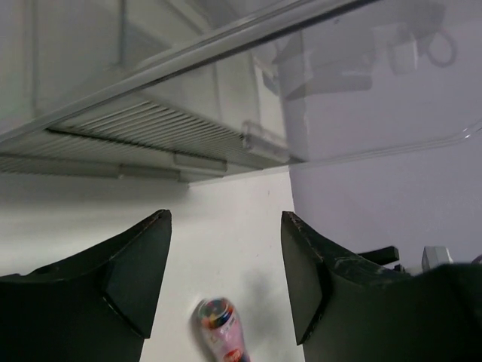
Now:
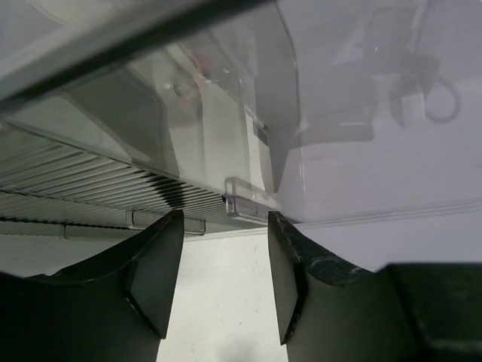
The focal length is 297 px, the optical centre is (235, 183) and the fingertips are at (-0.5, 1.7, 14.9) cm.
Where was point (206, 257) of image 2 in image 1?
[225, 197]
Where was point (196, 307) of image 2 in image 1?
[216, 239]
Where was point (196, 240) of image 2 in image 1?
[215, 183]
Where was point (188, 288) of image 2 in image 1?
[208, 223]
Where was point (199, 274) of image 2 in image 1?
[218, 212]
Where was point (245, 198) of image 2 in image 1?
[258, 138]
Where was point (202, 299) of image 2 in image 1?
[222, 233]
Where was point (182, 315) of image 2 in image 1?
[199, 248]
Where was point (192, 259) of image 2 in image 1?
[210, 200]
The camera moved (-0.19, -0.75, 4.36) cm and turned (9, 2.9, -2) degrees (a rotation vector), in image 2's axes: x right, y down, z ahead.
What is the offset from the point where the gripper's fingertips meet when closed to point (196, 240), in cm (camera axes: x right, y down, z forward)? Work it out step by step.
Match in image 1: (215, 183)
Lens distortion: small, but there's too little parallax to triangulate reliably
Depth ≈ 38.8 cm
Right of the camera = (x - centre x) · depth / focal length = (196 - 235) · 38.8 / 297 = -5.1 cm
Down from the camera = (y - centre y) · depth / focal length = (240 - 183) · 38.8 / 297 = 7.4 cm
From the fingertips = (right, down, depth) - fingertips = (-5.1, 7.4, 38.8) - (-0.5, 1.7, 14.9) = (-4.6, 5.7, 23.9) cm
Is that point where the fingertips would close? no
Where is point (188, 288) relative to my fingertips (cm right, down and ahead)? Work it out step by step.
Match in image 1: (208, 223)
Lens distortion: small
Corrected for the turn = (208, 223) rotated by (-9, -2.9, 2) degrees = (189, 271)
Shift in y = 271 - 288 = -17 px
Pixels from centre = 271 - 183 = 88 px
Depth = (focal length · move down - pixels from centre · move ahead) / shift = (297 · (-0.75) - 88 · 4.36) / (-17) = (-222.75 - 383.68) / (-17) = -606.43 / (-17) = 35.7 cm
Right of the camera = (x - centre x) · depth / focal length = (188 - 235) · 35.7 / 297 = -5.6 cm
Down from the camera = (y - centre y) · depth / focal length = (288 - 183) · 35.7 / 297 = 12.6 cm
From the fingertips = (right, down, depth) - fingertips = (-5.6, 12.6, 35.7) - (-0.5, 1.7, 14.9) = (-5.1, 10.9, 20.8) cm
Is that point where the fingertips would close? no
